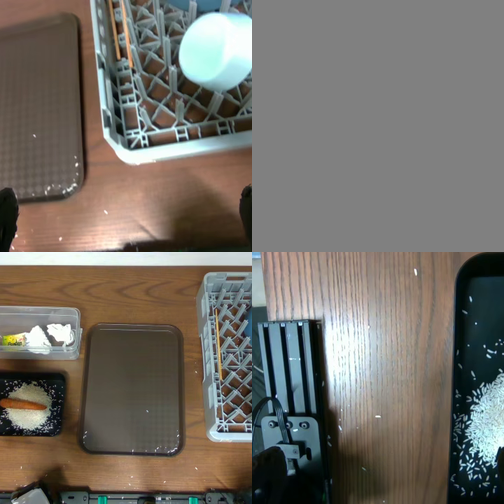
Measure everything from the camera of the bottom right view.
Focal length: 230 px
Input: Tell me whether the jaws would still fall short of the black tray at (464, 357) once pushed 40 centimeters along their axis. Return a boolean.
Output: false
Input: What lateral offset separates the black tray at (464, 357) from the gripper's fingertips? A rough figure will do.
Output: right by 3 inches
